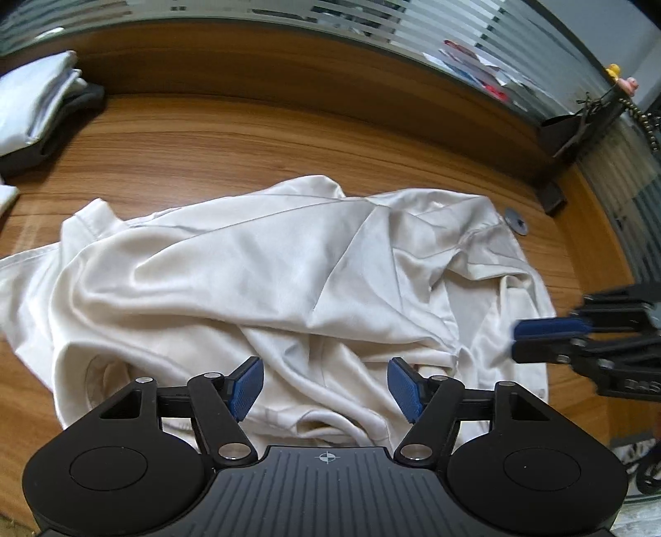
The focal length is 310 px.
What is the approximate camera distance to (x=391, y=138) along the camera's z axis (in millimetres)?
446

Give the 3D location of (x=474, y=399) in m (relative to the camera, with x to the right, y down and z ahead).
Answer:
(0.045, 0.035, 0.084)

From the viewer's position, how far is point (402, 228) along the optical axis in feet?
1.08

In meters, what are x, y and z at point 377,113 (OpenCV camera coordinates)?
(0.078, -0.274, 0.437)

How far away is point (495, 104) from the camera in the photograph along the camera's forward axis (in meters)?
0.40

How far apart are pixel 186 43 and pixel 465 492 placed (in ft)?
1.67

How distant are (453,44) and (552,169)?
0.35 m

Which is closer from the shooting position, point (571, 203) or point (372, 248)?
point (372, 248)

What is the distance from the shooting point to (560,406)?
1.058 feet

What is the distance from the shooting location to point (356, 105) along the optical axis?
42.5cm

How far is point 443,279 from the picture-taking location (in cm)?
33.5

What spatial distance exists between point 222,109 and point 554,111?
0.57m

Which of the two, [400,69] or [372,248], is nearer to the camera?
[372,248]

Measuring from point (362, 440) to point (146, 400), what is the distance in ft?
0.65

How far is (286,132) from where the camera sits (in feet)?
1.25

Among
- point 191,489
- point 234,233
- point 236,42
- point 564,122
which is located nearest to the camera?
point 191,489

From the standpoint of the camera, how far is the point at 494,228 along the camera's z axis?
1.351 ft

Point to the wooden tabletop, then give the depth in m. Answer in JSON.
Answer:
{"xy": [248, 136], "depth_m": 0.359}
